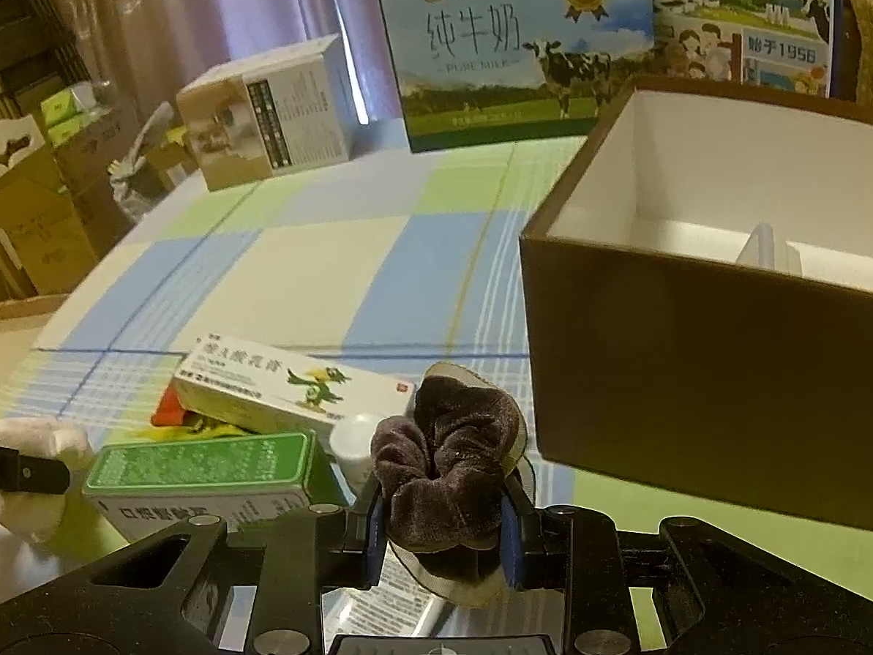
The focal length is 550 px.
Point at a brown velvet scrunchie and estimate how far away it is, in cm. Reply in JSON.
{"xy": [440, 461], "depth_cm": 12.8}
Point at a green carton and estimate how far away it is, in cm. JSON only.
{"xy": [245, 481], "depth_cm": 20.2}
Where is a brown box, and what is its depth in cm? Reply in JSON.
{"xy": [859, 388], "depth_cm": 14.6}
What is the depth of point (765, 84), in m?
0.453
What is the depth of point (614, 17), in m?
0.453
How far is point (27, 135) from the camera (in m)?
1.144
